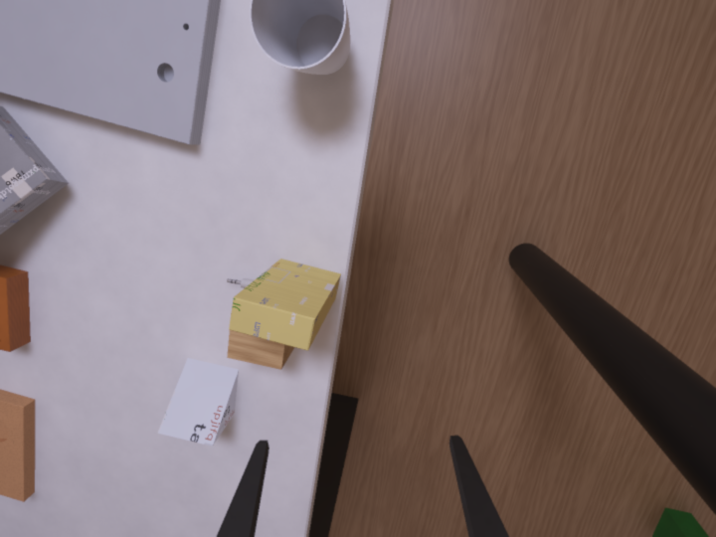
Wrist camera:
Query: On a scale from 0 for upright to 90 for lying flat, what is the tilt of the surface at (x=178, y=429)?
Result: 47°
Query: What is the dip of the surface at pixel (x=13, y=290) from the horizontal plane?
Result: 90°
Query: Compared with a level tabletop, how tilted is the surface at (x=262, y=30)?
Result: 86°
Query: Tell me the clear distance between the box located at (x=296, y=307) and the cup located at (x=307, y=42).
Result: 14.2 cm
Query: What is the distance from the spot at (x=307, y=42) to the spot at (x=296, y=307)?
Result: 19.7 cm
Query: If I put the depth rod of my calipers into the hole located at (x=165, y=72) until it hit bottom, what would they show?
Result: 0.9 cm
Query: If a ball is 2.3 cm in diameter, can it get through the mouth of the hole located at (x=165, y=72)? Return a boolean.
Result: false
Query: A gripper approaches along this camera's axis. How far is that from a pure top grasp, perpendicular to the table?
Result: 17°
